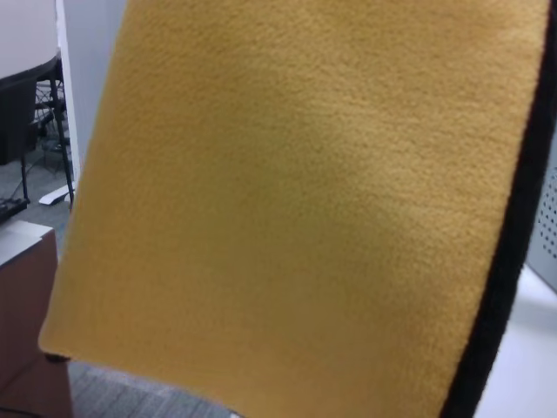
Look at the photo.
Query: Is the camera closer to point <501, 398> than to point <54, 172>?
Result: Yes
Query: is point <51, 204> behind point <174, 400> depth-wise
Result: Yes
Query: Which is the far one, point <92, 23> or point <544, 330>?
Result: Point <92, 23>
